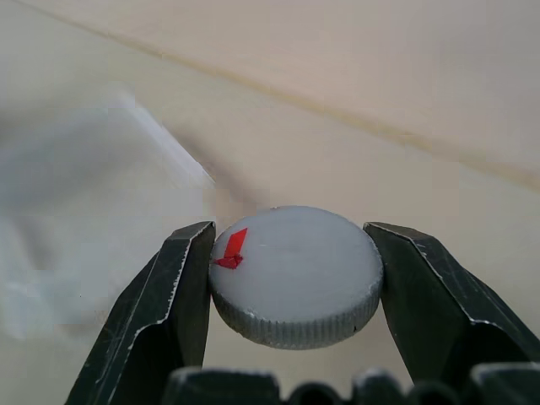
width (the grey lid near (296, 274)) (centimeters): 4.3
